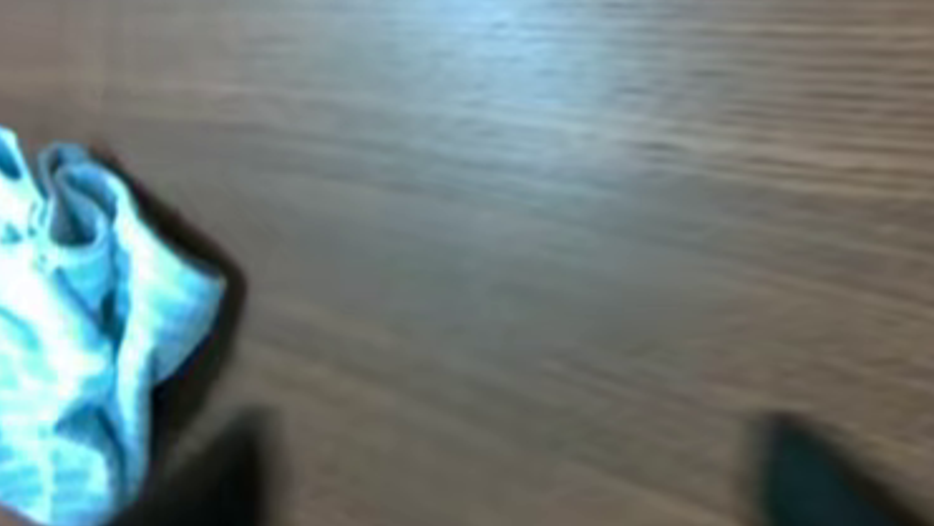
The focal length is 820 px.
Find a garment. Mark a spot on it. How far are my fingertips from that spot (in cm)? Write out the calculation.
Where the fingertips would meet: at (532, 445), depth ~ 9.5 cm
Garment: at (84, 308), depth ~ 30.9 cm
Ahead = object depth - fingertip depth = 30.9 - 9.5 = 21.4 cm
Right of the fingertips ~ -17.1 cm
Down from the fingertips ~ 2.7 cm
Total distance = sqrt(ahead**2 + right**2 + down**2) = sqrt(21.4**2 + (-17.1)**2 + 2.7**2) = 27.5 cm
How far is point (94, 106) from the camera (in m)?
0.348
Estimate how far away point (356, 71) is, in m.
0.263
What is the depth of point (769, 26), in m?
0.190
